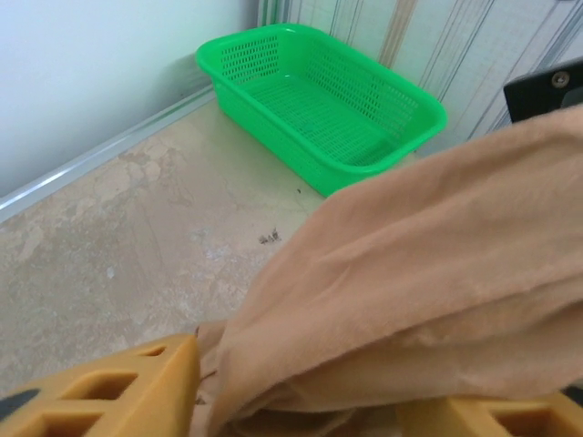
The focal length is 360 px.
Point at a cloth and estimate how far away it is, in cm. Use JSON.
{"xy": [430, 282], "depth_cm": 6.3}
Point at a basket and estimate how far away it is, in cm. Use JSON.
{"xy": [339, 117], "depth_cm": 66.0}
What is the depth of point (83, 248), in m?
0.428
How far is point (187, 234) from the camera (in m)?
0.461
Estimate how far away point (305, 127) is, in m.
0.630
